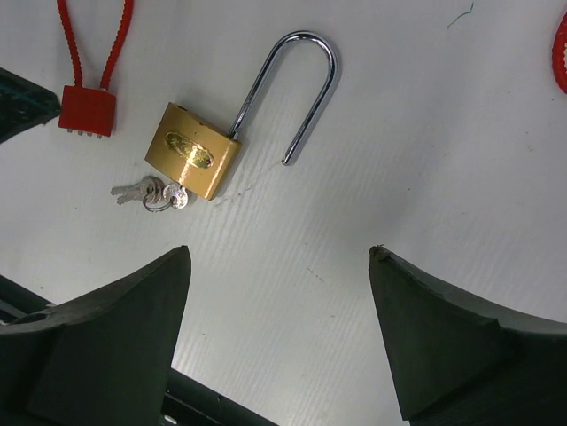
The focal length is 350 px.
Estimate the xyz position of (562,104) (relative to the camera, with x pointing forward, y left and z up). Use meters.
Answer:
(0.188, -0.153, 0.060)

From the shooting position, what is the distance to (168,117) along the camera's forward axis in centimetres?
23.2

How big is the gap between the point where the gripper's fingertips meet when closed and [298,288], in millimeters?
104

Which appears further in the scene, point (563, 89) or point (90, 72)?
point (90, 72)

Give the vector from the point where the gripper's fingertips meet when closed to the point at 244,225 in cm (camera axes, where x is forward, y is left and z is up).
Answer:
(9.8, 2.6, 0.8)

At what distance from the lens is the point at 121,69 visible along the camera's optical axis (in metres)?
0.25

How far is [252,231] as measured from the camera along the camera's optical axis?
24.6 cm

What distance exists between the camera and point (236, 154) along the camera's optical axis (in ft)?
0.76

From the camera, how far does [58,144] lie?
27.4 cm

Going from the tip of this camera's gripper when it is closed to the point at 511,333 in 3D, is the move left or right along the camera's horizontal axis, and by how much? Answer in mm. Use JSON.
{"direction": "right", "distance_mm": 42}

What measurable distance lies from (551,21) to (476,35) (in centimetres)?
3.6

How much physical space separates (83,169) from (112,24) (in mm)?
110

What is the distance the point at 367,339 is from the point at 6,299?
334 mm

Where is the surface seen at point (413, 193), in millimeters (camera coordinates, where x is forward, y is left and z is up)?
(215, -81, 13)

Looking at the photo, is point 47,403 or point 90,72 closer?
point 47,403

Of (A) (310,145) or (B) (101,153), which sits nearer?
(A) (310,145)

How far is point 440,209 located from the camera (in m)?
0.21

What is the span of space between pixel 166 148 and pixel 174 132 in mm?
13

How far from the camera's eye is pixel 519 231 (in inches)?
8.03

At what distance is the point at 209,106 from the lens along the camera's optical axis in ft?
0.78

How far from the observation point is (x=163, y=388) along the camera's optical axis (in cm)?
11.6

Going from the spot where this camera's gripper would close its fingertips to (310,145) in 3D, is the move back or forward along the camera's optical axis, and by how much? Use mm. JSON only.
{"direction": "forward", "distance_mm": 76}

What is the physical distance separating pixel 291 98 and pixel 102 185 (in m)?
0.16

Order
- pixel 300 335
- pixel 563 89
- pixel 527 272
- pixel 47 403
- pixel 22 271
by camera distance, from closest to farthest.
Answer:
pixel 47 403
pixel 563 89
pixel 527 272
pixel 300 335
pixel 22 271

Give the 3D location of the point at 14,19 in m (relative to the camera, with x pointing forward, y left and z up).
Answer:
(0.264, 0.206, 0.149)

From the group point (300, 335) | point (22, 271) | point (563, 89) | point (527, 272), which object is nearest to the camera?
point (563, 89)

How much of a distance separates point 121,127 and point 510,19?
0.847 feet
